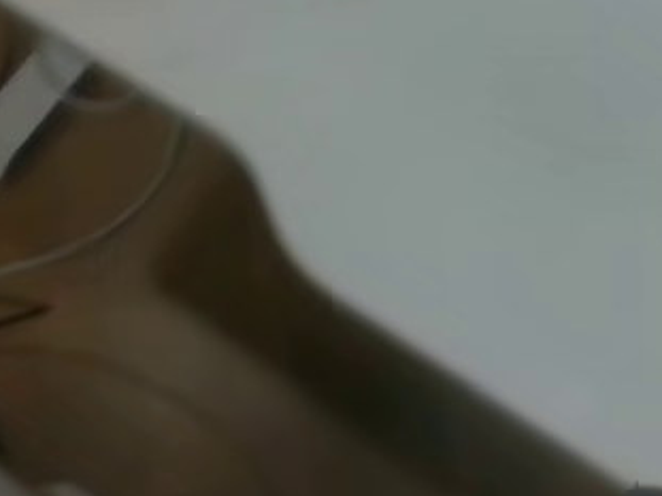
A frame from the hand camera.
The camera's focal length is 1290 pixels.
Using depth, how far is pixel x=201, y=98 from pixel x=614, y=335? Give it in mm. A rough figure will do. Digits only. 160
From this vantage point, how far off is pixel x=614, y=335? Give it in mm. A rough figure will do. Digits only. 395
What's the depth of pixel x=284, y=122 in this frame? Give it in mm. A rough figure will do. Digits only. 436
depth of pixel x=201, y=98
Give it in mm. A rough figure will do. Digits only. 443
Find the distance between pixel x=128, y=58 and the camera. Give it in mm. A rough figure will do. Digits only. 454
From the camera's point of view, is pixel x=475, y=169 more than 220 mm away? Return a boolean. true
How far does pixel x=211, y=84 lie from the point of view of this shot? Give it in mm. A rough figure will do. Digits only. 445
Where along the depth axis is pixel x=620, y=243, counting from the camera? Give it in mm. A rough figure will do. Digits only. 402
